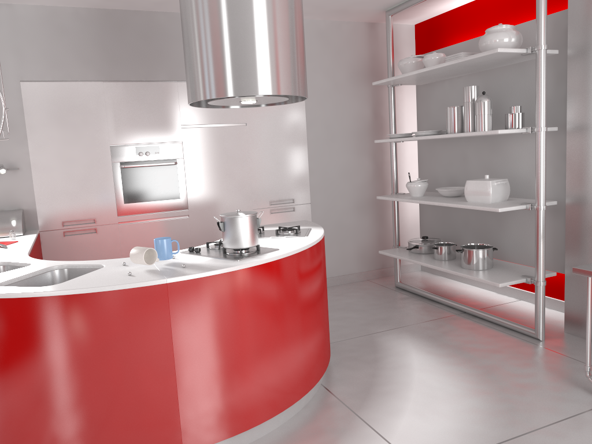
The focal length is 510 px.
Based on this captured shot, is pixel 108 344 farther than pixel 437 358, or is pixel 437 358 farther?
pixel 437 358

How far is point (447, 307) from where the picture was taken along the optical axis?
14.1 feet

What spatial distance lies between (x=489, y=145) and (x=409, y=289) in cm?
150

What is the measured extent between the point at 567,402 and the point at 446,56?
2666 millimetres

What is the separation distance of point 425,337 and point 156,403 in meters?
2.13

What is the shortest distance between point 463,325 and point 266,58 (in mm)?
2527

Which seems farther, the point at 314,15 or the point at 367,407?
the point at 314,15

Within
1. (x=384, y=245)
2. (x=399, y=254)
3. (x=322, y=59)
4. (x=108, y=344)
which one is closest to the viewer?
(x=108, y=344)

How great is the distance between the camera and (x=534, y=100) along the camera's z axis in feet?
12.2

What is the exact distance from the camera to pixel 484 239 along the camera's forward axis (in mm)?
4321

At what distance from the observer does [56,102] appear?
404 centimetres

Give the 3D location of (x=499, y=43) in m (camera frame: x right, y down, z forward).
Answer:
(1.37, -1.21, 3.45)

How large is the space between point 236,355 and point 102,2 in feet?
10.1

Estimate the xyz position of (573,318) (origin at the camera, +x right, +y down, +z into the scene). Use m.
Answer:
(1.91, 0.66, 3.53)

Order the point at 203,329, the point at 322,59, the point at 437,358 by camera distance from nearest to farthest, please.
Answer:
1. the point at 203,329
2. the point at 437,358
3. the point at 322,59

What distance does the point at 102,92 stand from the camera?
417 centimetres

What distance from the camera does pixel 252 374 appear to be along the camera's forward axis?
2395mm

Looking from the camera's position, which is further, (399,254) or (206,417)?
(399,254)

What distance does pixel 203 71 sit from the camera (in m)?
2.51

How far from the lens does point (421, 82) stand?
457cm

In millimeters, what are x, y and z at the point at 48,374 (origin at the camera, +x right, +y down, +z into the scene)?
(-1006, 621, 2083)

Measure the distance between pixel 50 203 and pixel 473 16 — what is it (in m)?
3.95

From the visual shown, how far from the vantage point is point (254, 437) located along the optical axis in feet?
8.13
